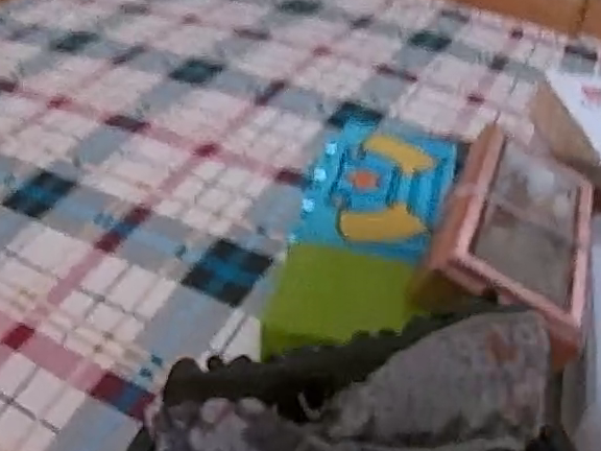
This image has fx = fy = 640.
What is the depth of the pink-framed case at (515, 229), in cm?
17.2
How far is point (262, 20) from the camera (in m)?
0.346
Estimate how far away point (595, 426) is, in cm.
15.4
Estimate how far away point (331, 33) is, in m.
0.342
